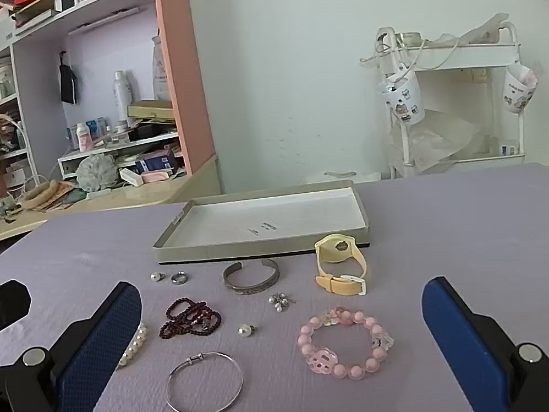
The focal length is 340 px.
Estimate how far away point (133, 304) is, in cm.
9.6
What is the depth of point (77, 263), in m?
0.49
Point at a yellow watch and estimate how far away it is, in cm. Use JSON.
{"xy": [336, 246], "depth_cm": 39.1}
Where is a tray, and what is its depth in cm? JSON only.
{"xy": [259, 223], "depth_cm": 54.0}
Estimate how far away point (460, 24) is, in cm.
94.4
